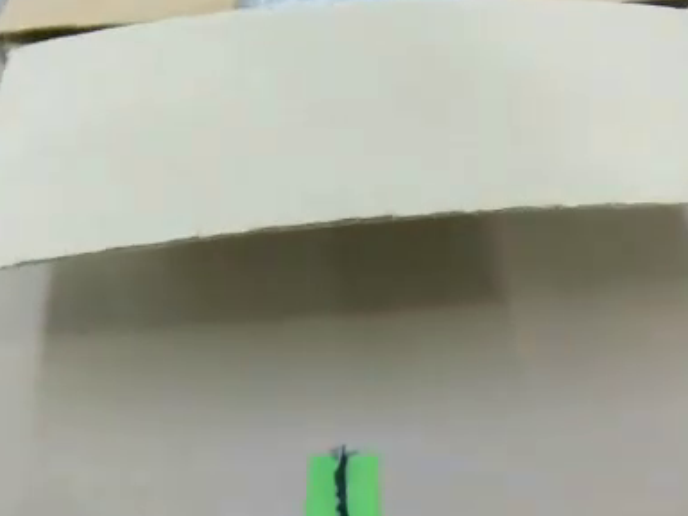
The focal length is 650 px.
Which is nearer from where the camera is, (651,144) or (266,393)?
(651,144)

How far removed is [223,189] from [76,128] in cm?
7.4

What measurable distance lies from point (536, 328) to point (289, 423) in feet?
0.390

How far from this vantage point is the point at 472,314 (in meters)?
0.292

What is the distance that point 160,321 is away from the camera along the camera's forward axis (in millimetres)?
300

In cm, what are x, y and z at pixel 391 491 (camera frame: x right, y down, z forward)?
(2.0, 9.5, 25.3)

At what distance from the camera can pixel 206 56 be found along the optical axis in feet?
0.826

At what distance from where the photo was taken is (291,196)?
207 mm

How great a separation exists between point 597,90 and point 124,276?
235 mm

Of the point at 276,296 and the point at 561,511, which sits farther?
the point at 276,296

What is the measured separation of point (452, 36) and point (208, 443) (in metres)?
0.199

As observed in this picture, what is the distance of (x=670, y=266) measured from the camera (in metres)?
0.299

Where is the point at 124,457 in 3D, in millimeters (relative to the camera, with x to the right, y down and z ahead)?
(-96, 87, 266)

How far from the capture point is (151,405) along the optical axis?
27.9cm

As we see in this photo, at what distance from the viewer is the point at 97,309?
0.305m

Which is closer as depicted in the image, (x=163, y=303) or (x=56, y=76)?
(x=56, y=76)

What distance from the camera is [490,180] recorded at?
0.210 m

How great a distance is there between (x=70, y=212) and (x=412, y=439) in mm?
163

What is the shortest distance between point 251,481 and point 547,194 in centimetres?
16.3

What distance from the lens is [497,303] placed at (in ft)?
0.966

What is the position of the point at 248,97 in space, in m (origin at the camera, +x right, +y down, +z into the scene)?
(-0.035, -0.060, 0.236)
